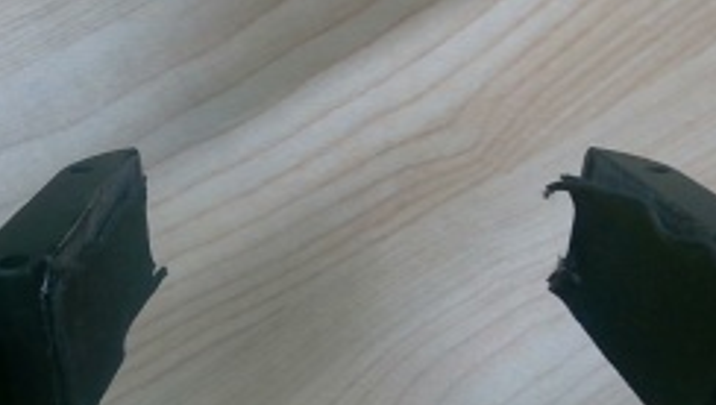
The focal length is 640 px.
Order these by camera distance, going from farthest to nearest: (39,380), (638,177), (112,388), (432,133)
1. (432,133)
2. (112,388)
3. (638,177)
4. (39,380)

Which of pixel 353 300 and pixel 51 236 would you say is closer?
pixel 51 236

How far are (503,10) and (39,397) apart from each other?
0.501ft

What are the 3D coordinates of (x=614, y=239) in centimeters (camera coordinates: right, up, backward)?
(3.7, -0.5, -9.6)

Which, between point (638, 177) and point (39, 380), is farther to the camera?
point (638, 177)

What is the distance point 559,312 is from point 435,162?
0.165ft

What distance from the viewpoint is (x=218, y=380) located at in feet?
0.50

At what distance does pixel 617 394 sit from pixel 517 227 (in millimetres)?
50

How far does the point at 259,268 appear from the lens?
0.16 m

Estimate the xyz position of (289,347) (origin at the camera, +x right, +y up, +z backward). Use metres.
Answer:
(-0.017, -0.036, -0.157)

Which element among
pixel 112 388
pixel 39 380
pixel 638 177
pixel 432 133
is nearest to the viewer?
pixel 39 380

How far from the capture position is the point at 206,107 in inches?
6.42

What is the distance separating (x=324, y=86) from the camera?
0.553ft

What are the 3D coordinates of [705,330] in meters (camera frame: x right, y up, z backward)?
(0.042, -0.016, -0.080)

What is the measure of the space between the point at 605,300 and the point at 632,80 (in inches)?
4.10

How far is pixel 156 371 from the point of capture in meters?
0.15

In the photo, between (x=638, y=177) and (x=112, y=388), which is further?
(x=112, y=388)

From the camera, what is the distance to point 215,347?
0.15 metres

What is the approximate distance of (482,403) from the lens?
162mm

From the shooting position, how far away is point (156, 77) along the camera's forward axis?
0.533 ft

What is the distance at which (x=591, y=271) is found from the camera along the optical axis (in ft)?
0.34

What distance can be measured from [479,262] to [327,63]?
6.6 centimetres

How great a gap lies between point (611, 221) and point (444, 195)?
0.244ft
